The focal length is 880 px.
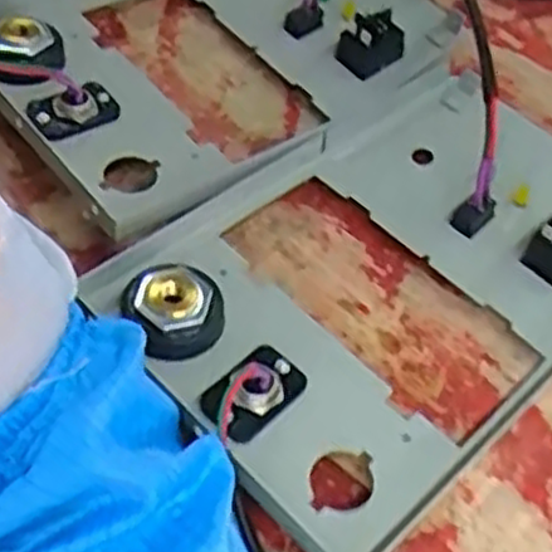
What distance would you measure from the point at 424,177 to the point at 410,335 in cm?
8.3

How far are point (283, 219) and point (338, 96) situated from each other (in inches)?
3.03

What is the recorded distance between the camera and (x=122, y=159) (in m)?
0.39

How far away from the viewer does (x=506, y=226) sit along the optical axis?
39.9cm

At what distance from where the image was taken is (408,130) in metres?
0.42

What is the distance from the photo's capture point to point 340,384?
33.3 cm

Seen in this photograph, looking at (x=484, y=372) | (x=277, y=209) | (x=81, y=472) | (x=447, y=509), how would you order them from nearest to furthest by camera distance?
1. (x=81, y=472)
2. (x=447, y=509)
3. (x=484, y=372)
4. (x=277, y=209)

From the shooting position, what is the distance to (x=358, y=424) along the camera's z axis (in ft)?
1.06

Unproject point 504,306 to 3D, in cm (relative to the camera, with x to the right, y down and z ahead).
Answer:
(9.7, 1.3, 36.8)

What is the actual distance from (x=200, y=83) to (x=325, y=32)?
0.07 meters

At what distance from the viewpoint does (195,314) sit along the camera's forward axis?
0.33m

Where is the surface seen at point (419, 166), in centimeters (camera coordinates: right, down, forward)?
(6.8, -5.2, 41.0)

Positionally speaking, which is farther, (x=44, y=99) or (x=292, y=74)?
(x=292, y=74)

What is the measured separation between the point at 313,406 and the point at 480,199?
0.13 m

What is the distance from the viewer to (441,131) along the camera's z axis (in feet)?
1.38

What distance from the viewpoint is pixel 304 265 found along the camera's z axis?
38.4cm

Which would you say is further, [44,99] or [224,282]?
[44,99]

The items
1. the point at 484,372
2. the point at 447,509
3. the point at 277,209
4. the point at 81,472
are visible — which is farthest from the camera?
the point at 277,209

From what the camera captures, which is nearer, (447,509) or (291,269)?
(447,509)

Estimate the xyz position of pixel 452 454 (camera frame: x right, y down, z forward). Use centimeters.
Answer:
(6.5, 6.5, 32.1)

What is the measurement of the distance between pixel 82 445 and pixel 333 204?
0.632 ft

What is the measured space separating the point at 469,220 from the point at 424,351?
0.218ft

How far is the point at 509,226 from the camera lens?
0.40 metres
